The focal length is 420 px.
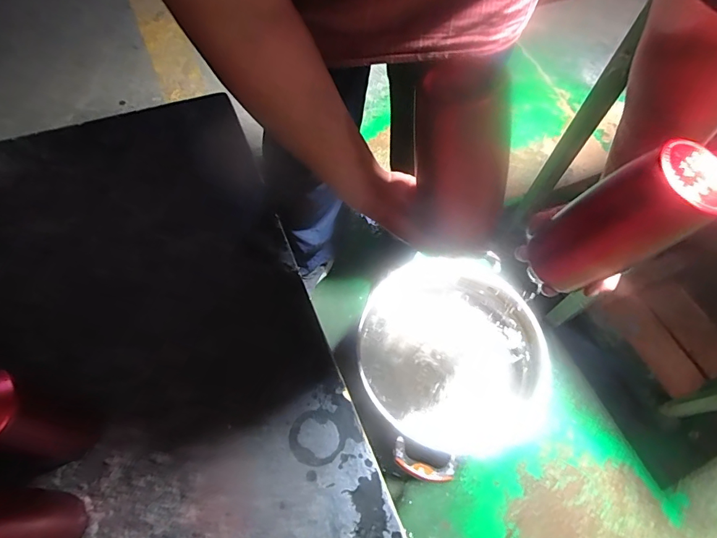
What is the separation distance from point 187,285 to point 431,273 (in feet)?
1.523

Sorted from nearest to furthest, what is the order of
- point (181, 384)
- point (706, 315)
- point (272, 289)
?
point (181, 384) < point (272, 289) < point (706, 315)

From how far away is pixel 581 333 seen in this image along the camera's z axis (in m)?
0.938

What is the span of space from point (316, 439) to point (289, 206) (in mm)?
370

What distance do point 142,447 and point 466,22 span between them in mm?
641

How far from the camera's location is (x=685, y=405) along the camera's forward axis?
775 mm

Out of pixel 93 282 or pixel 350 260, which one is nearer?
pixel 93 282

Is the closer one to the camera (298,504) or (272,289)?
(298,504)

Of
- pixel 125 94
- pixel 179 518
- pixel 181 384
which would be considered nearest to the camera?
pixel 179 518

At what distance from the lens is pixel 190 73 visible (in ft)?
4.349

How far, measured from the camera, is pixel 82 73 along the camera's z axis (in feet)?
4.437

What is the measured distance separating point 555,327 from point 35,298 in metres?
0.984

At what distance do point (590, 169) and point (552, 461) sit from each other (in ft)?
2.736

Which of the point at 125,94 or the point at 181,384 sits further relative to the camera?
the point at 125,94

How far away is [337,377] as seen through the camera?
0.585 metres

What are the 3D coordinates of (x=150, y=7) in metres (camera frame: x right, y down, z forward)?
(-0.697, -0.876, 1.419)

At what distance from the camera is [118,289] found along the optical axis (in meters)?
0.647

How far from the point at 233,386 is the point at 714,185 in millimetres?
560

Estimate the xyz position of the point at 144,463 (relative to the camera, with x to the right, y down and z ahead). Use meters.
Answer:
(-0.264, 0.241, 0.523)

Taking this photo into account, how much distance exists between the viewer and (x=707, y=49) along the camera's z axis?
305 millimetres

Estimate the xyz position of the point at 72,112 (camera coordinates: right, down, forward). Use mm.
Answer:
(-825, -452, 1224)

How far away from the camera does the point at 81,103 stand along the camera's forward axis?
4.079 ft

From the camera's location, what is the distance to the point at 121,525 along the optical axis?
488 mm
